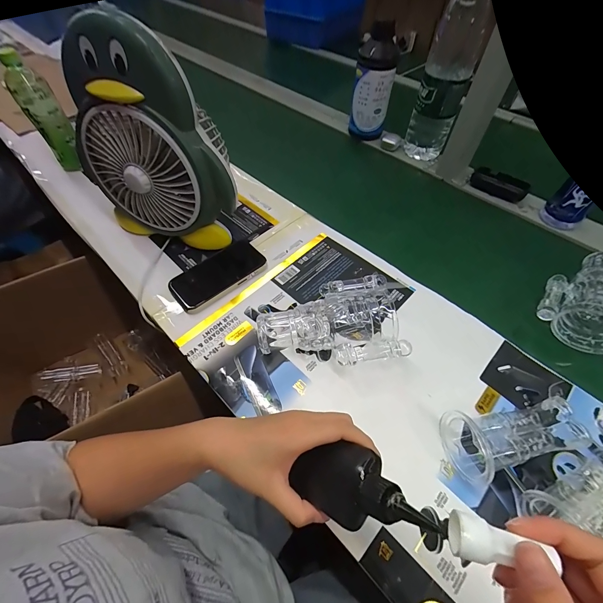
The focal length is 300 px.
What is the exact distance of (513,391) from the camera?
384 millimetres

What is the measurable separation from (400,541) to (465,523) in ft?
0.624

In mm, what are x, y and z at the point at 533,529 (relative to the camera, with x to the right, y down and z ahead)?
(124, 121, 158)

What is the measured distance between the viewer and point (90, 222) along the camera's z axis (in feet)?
1.943

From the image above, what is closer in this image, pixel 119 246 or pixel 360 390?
pixel 360 390

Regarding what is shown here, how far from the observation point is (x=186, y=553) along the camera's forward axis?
0.347 m

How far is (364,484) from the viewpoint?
0.209 metres

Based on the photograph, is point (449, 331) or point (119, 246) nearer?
point (449, 331)

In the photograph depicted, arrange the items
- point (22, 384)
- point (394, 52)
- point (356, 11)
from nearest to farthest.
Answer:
point (394, 52) < point (22, 384) < point (356, 11)

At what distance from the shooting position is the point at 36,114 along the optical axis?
0.603m

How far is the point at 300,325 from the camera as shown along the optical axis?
0.382 meters

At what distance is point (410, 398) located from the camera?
0.380 metres

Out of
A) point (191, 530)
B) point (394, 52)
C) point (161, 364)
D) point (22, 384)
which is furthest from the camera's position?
point (22, 384)

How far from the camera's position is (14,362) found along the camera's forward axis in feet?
2.935

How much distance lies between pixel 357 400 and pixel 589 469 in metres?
0.256

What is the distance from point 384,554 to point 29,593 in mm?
282

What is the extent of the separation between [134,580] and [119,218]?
1.743 feet

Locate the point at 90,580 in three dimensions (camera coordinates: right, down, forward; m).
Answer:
(-0.143, 0.189, 0.201)

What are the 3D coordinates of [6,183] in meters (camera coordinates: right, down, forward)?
(-0.957, -0.382, 0.963)

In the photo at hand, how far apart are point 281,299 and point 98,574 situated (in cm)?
34.1

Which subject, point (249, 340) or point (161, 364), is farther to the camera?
point (161, 364)

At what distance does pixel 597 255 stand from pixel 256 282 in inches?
21.68

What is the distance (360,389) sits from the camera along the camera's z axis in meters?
0.387
